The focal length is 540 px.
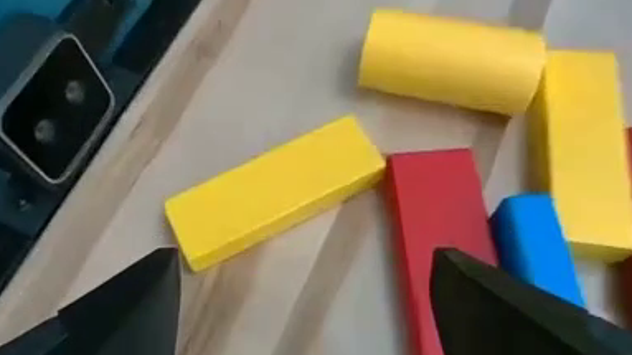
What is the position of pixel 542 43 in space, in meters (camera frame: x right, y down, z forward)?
(0.076, -0.046, 0.193)

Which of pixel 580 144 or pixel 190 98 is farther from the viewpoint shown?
pixel 190 98

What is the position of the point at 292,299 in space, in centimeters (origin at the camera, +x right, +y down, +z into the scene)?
(-0.8, 4.1, 18.1)

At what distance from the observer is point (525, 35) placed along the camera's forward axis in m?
0.195

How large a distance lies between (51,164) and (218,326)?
0.081m

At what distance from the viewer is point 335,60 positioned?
0.734 feet

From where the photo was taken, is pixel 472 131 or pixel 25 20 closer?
pixel 25 20

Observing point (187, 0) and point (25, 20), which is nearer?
point (25, 20)

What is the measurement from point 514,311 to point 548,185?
11.8 cm

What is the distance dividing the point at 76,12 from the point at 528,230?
0.167m

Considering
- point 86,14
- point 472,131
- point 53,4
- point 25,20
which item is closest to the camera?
point 25,20

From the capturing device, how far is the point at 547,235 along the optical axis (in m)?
0.167

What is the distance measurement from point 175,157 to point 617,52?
0.178m

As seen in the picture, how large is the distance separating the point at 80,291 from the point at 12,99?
2.74 inches

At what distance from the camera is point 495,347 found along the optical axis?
0.085 metres

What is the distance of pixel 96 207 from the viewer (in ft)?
0.634

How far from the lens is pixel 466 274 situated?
0.307 feet

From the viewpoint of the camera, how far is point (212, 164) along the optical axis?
202 mm

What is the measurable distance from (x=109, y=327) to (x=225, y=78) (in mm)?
163

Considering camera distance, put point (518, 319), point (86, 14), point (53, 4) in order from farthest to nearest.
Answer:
point (53, 4), point (86, 14), point (518, 319)

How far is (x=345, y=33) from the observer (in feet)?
0.753

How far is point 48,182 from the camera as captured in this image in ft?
0.587

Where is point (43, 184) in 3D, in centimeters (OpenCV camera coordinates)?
(-9.6, 0.2, 17.8)
